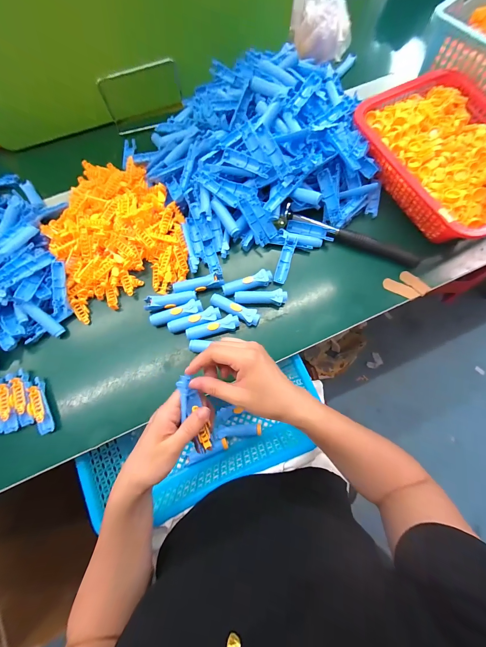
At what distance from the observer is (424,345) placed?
1.184m

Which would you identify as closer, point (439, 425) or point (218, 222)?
point (218, 222)

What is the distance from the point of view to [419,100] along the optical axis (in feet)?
1.367

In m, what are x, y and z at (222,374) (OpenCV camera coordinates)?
(-0.024, 0.060, 0.289)

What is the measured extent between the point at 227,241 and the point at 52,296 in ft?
0.917

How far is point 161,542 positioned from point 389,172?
663 millimetres

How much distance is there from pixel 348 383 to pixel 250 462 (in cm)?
88.3

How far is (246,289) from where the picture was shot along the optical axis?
1.243ft

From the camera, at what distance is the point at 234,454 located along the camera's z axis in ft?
1.321

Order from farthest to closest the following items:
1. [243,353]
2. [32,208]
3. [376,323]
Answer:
[376,323], [32,208], [243,353]

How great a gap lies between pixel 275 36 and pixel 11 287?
0.854 metres

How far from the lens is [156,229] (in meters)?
0.392

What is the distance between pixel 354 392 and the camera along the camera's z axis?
109.7 cm

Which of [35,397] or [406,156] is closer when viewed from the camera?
[35,397]

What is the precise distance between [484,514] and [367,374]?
1347 millimetres

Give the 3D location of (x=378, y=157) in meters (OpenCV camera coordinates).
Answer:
(0.224, -0.275, 0.404)

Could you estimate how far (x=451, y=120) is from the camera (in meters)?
0.404

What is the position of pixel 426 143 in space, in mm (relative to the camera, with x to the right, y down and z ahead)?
(294, -287, 391)

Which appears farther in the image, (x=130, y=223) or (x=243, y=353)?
(x=130, y=223)

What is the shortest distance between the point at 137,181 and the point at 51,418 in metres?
0.404

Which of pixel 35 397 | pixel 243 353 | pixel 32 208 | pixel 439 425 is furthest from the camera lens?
pixel 439 425

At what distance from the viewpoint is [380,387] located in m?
1.157

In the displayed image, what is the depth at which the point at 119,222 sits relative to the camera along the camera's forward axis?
39.3cm
